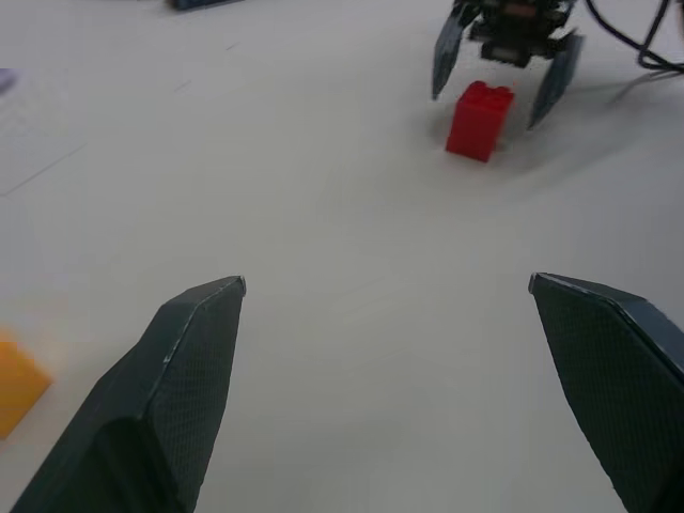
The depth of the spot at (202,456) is 2.8 inches.
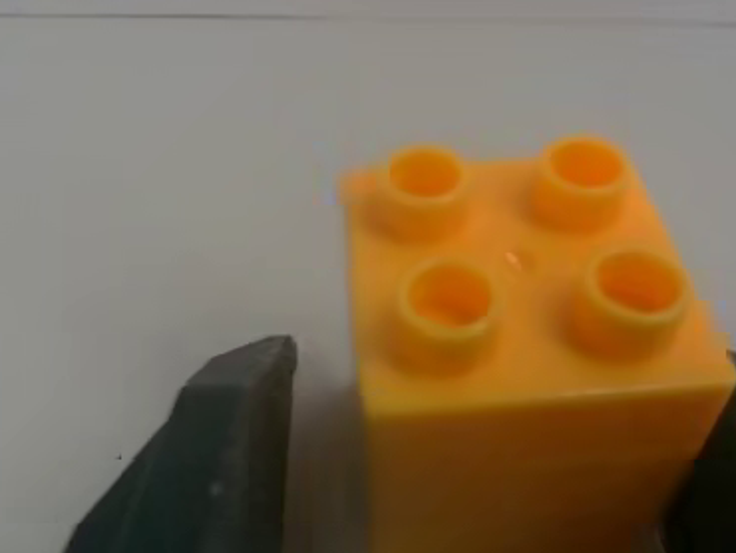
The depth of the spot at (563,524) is 3.1 inches.
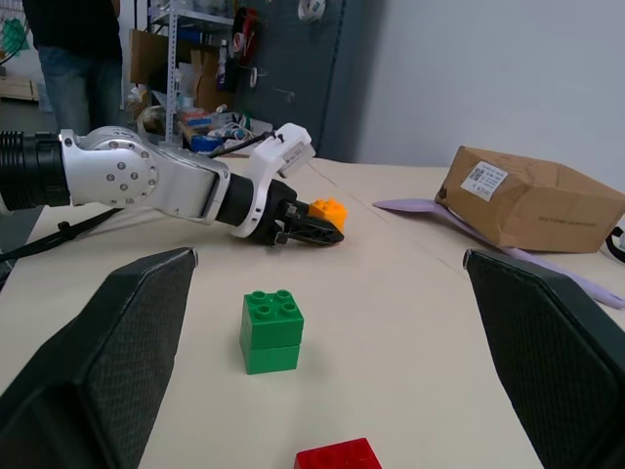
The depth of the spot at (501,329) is 3.3 inches.
